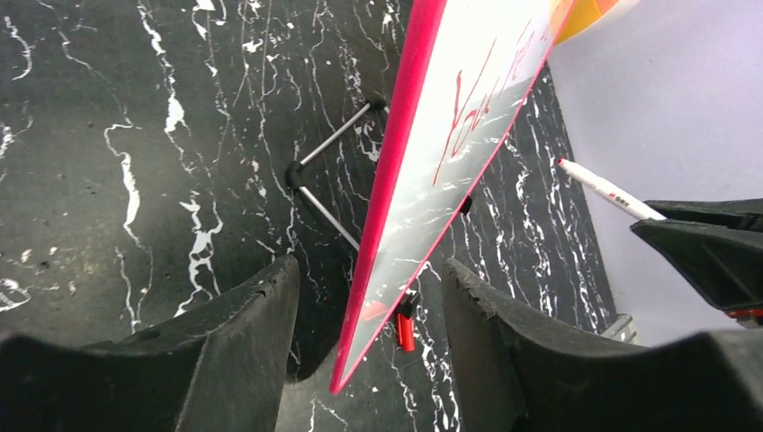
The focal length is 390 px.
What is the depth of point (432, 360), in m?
0.395
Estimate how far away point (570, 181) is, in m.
0.717
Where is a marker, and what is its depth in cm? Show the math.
Location: (607, 191)
Opposite edges: (561, 161), (654, 220)
Span in pixels = √((654 - 561)² + (220 - 161)²) = 110 px
True span ≈ 7.4 cm
Distance from the camera = focal length · true span / span in pixels = 390 · 7.4 / 110 = 26.2 cm
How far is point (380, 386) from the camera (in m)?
0.348
